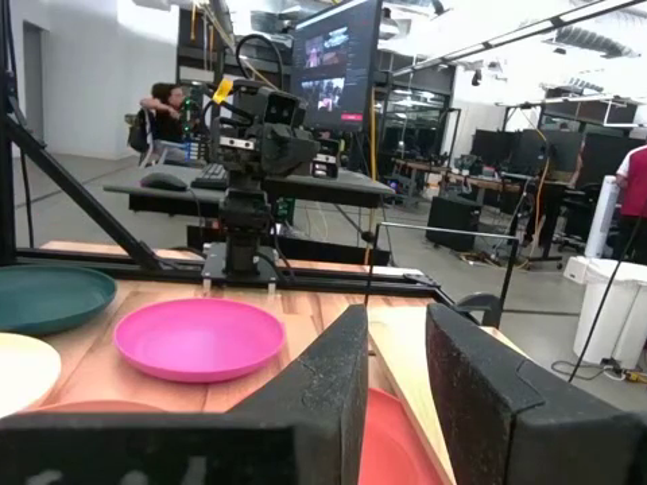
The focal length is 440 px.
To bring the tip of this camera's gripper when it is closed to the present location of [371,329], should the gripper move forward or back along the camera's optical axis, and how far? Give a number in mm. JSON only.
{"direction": "forward", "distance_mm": 443}

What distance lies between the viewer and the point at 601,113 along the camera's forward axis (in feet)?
14.98

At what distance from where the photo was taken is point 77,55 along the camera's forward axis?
496.7 cm

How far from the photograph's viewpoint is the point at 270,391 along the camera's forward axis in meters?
0.07

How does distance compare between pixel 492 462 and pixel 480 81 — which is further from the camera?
pixel 480 81

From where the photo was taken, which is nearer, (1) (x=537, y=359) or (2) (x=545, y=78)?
(1) (x=537, y=359)

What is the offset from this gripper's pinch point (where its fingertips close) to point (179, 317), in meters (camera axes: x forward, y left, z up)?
(0.484, 0.207, -0.079)

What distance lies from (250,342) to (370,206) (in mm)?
762

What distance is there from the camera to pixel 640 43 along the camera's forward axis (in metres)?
4.30

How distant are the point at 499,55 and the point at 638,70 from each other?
1474 mm

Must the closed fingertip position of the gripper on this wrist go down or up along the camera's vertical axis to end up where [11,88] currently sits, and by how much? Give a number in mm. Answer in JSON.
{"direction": "up", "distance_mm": 235}

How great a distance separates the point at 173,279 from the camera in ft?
2.38

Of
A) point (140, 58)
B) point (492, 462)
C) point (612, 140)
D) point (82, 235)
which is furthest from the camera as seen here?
point (140, 58)

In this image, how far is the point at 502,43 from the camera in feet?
14.64

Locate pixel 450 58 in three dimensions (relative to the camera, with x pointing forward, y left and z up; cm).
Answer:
(468.6, -140.1, 201.6)

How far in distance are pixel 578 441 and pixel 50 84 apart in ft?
20.04

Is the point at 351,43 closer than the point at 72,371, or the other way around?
the point at 72,371

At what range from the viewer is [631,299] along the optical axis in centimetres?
223.5

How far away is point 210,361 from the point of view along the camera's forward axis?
0.52 metres

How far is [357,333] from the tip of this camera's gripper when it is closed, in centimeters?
2.4

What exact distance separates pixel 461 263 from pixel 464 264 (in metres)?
0.04

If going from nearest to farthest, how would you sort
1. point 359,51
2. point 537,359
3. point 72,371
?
point 72,371
point 359,51
point 537,359

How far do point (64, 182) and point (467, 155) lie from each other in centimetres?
457.6

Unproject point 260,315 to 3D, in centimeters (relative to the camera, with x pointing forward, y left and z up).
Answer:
(60.5, 8.4, -10.0)

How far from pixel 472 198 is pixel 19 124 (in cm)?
418.7

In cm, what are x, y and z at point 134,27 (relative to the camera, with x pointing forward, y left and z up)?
(486.0, 201.8, 230.9)

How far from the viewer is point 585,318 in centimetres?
237.5
